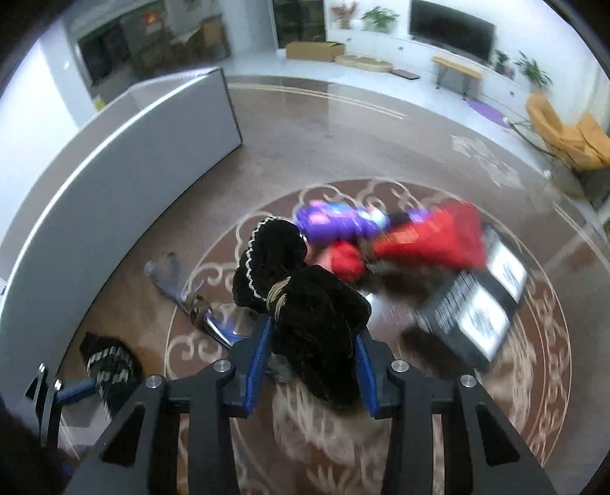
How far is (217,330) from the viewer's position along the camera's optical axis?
4.97 inches

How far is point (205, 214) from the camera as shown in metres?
0.17

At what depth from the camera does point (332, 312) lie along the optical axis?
0.283 feet

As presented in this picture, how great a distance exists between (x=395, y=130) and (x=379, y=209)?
0.417ft

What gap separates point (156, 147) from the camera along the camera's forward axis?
6.63 inches

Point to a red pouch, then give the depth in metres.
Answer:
(430, 236), 0.103 metres

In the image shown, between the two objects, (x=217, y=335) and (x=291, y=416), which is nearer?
(x=291, y=416)

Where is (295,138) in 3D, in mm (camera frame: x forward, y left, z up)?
(213, 13, 125)

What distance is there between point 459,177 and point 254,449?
260 millimetres

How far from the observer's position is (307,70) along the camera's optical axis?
1.70m

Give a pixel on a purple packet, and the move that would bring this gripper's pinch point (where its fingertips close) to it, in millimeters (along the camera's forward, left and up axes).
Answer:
(335, 221), offset (-7, -13, 58)

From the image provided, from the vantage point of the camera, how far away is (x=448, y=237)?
0.333 ft

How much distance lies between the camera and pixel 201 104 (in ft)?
0.59

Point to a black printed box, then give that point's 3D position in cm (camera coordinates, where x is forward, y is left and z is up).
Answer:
(476,312), at (8.8, -8.0, -2.4)

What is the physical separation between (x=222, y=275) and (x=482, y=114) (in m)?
2.24

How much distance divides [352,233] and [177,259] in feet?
0.41

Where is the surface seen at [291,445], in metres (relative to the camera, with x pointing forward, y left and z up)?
(0.094, 0.009, -0.095)

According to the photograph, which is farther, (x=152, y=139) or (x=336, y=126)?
(x=336, y=126)

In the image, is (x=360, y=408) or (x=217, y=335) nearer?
(x=360, y=408)

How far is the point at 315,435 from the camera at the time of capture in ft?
0.32
